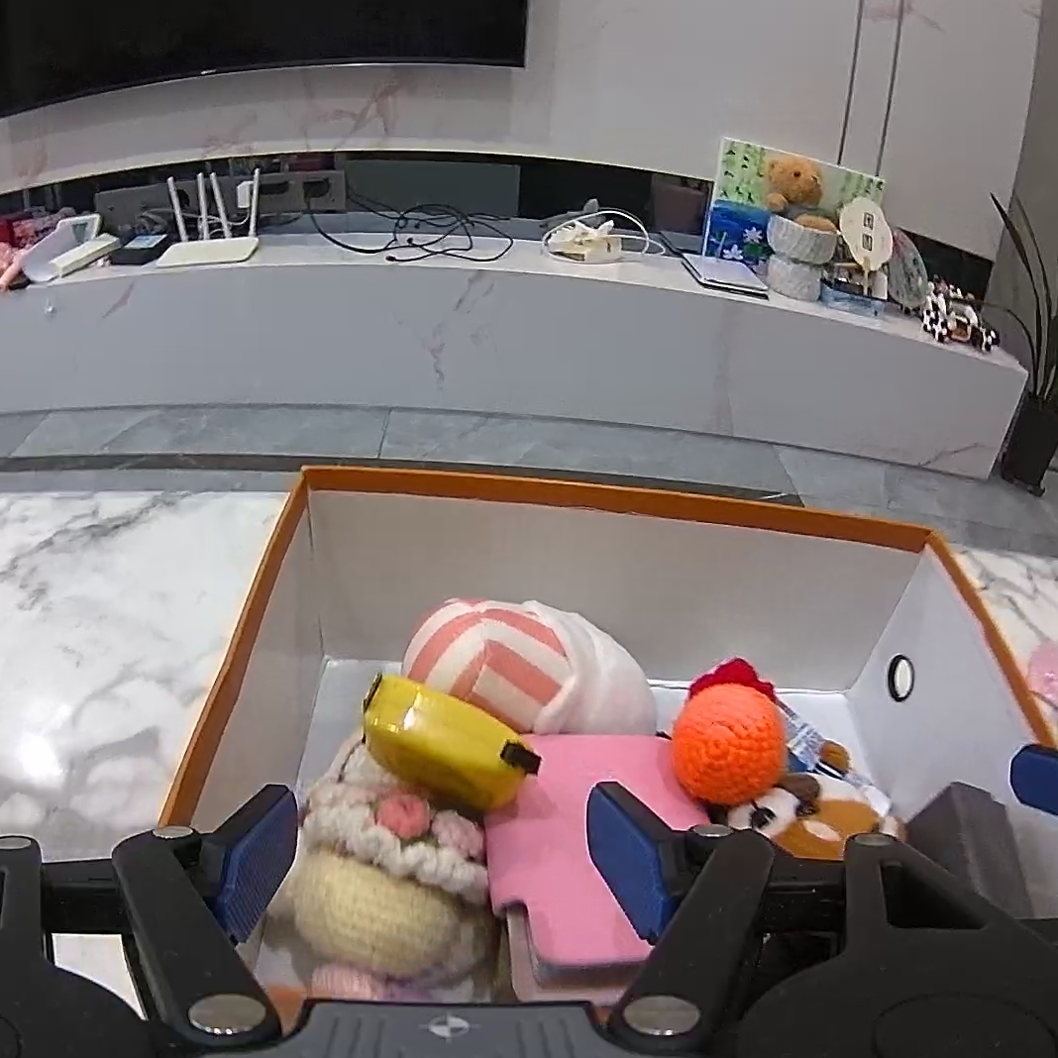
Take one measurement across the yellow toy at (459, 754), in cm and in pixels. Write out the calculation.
Real size ~ 5.5 cm
Opposite edges: (363, 703), (519, 786)
Size in the image = sqrt((519 - 363)**2 + (786 - 703)**2) = 177 px
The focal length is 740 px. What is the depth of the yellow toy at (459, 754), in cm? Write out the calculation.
Distance from the camera = focal length * real size / size in the image = 740 * 5.5 / 177 = 23.0 cm
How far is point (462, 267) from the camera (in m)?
1.241
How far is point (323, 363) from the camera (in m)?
1.382
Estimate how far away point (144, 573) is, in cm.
42.9
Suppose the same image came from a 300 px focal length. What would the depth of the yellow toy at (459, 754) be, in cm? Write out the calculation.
Distance from the camera = focal length * real size / size in the image = 300 * 5.5 / 177 = 9.3 cm
